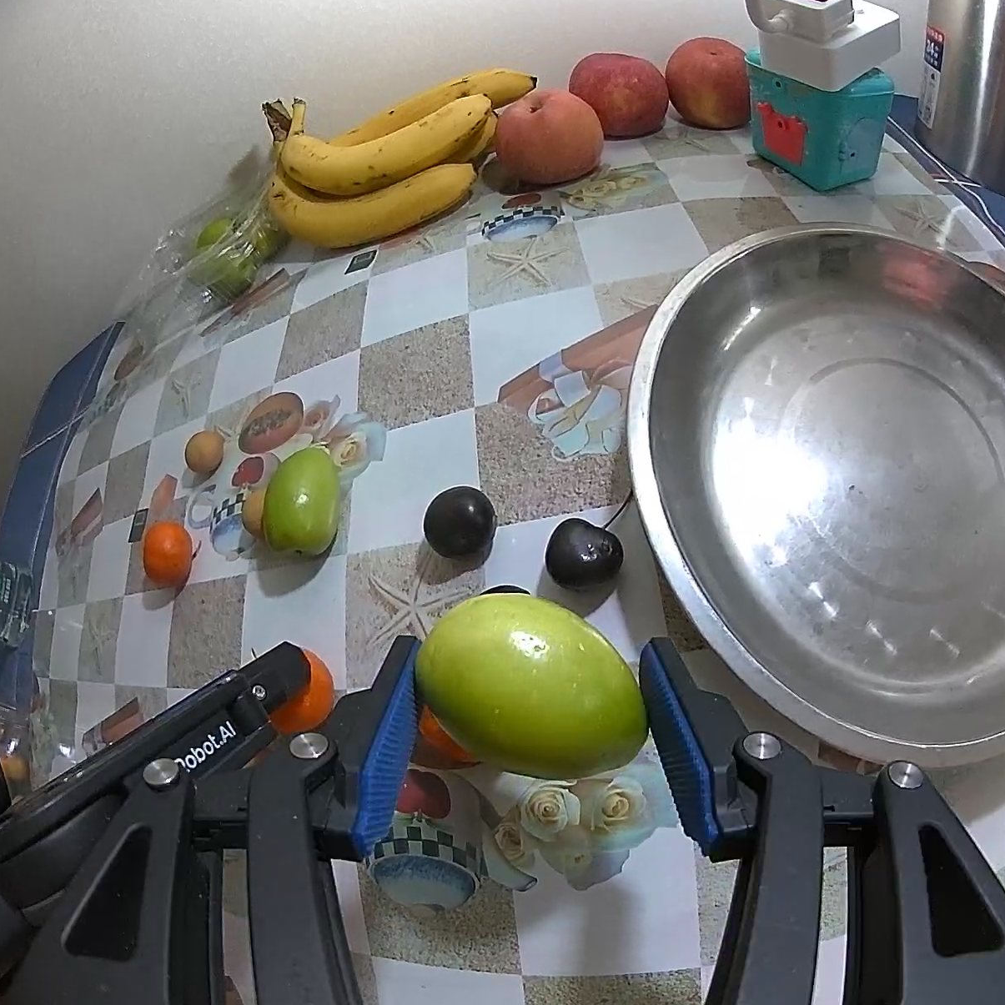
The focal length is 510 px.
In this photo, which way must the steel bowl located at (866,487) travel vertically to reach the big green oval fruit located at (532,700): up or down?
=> down
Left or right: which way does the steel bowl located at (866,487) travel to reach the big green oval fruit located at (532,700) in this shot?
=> left
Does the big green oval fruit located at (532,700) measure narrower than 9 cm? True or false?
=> True
